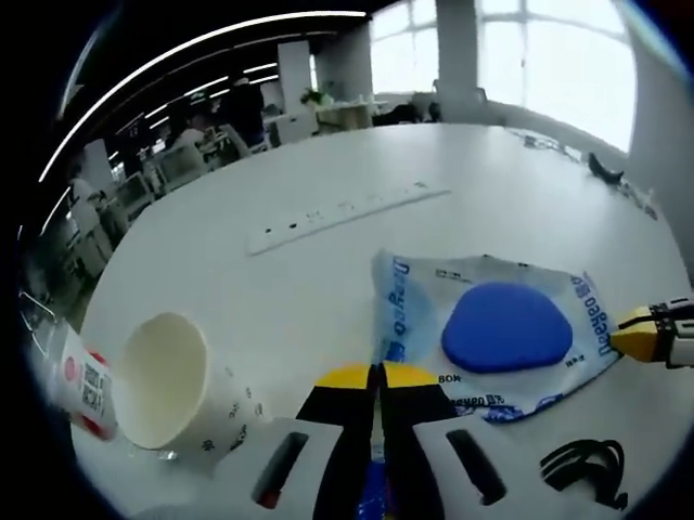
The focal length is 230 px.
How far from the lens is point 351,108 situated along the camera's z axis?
2.73m

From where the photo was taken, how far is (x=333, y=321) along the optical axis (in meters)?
0.17

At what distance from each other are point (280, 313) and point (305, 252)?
0.248 ft

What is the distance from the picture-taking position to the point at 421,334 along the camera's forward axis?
145mm

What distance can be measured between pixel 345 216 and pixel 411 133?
0.54 metres

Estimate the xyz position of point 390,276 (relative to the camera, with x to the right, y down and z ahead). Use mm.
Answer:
(15, 8, 167)

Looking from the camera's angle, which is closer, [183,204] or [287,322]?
[287,322]

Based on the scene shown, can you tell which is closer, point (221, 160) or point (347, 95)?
point (221, 160)

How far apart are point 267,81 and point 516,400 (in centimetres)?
612.6

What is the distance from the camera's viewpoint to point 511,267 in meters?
0.18

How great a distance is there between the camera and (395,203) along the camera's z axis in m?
0.30

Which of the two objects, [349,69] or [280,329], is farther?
[349,69]

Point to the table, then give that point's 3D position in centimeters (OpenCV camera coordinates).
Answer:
(325, 173), at (-8.1, -17.0, 39.6)

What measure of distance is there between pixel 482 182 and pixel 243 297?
387 millimetres

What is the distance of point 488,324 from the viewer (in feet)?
0.47

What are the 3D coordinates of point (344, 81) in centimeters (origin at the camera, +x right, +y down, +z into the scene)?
(-55.8, -404.6, 384.2)

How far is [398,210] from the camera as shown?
0.28 metres

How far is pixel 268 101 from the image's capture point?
12.933 feet
